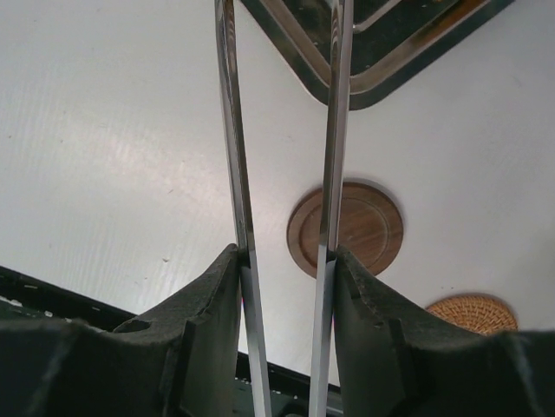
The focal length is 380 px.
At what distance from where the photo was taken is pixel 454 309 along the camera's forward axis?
31.4 centimetres

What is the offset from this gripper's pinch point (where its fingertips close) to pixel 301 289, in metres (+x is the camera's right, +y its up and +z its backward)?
(0.016, -0.052, -0.171)

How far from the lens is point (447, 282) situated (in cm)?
30.8

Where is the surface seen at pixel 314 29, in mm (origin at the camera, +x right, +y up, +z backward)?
(23, 111, -231)

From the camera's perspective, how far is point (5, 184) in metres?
0.29

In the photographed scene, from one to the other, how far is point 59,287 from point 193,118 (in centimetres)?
20.3

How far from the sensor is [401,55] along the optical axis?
231 mm

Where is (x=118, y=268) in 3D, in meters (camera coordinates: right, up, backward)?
(-0.135, -0.051, -0.323)

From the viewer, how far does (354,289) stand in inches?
3.81

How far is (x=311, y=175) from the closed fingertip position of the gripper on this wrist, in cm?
13.3

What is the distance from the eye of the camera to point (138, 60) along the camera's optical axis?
0.25 meters

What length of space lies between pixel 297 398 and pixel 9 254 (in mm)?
296

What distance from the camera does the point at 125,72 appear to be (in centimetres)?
25.1

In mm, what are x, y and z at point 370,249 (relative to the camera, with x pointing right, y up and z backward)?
(74, -32, -292)

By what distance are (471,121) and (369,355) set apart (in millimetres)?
228

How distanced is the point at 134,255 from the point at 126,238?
0.056 feet

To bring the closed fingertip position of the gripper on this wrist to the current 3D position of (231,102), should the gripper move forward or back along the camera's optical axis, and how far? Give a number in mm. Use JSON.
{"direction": "back", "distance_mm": 31}

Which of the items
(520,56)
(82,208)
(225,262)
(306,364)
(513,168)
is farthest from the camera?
(306,364)

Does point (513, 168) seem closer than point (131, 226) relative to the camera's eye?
Yes

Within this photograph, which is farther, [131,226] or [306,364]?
[306,364]

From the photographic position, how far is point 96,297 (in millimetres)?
337

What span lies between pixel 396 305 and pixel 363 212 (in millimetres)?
197

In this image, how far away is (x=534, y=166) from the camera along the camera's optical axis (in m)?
0.26

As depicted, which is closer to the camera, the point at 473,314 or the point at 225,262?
the point at 225,262

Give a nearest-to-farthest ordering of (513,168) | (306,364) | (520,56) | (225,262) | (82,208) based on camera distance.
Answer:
(225,262), (520,56), (513,168), (82,208), (306,364)

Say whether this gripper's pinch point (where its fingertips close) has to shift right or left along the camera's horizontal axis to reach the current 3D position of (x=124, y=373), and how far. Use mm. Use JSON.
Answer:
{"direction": "left", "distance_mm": 23}

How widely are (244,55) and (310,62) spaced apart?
4.3 cm
